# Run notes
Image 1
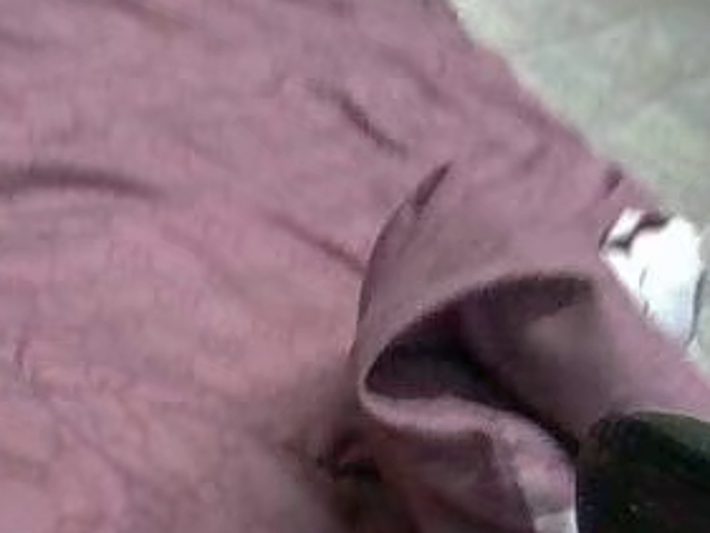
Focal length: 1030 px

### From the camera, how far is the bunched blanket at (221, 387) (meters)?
about 0.313 m

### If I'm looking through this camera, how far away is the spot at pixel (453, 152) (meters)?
about 0.553 m

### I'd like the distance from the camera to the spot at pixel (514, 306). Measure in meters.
about 0.200 m

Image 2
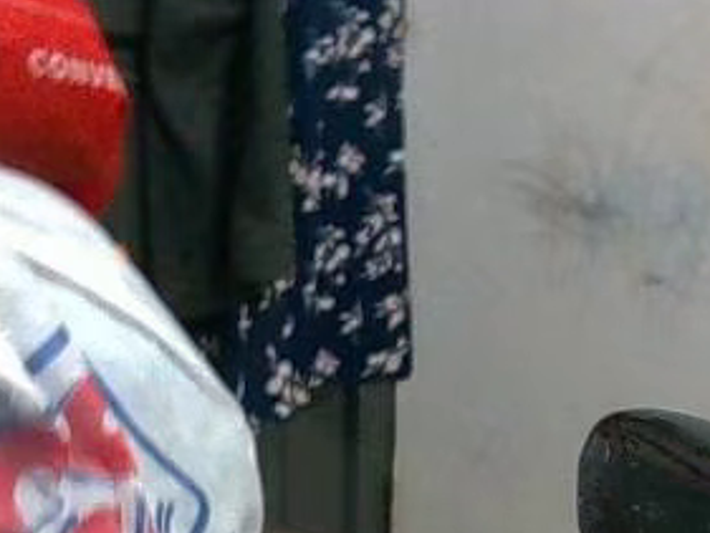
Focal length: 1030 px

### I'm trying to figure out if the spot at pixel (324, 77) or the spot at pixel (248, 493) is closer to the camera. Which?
the spot at pixel (248, 493)

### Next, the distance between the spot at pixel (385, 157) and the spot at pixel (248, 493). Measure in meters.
about 0.839 m

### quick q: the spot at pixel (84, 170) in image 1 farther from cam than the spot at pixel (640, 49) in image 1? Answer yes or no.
no

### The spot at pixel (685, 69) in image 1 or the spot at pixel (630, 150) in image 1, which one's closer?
the spot at pixel (630, 150) in image 1

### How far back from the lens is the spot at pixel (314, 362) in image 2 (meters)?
about 1.233 m

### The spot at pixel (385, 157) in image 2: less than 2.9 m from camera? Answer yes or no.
yes

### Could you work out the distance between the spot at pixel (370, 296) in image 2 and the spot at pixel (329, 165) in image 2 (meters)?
about 0.190 m

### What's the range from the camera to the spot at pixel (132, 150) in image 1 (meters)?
about 0.402 m

